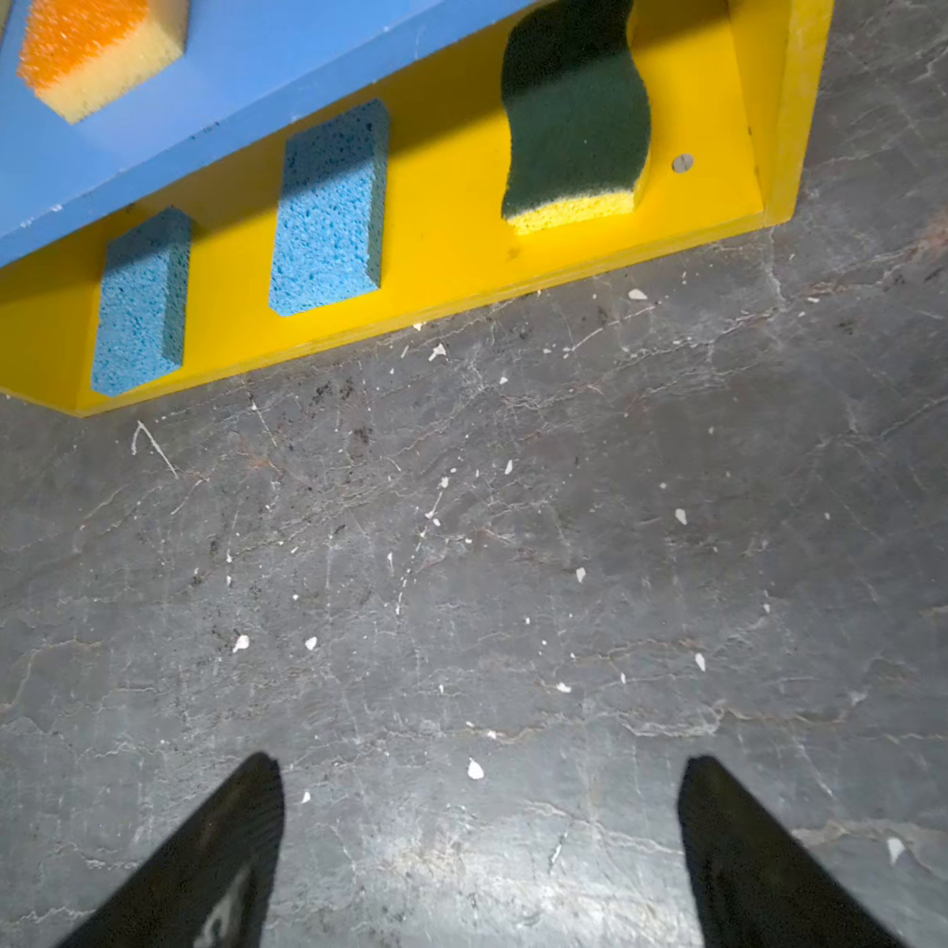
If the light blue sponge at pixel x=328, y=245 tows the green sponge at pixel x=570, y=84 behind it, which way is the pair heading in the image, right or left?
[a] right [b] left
[b] left
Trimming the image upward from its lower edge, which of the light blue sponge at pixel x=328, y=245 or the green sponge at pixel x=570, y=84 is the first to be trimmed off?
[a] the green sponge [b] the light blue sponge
[b] the light blue sponge
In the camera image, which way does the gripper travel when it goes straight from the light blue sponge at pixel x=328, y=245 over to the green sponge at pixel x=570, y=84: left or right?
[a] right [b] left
[a] right
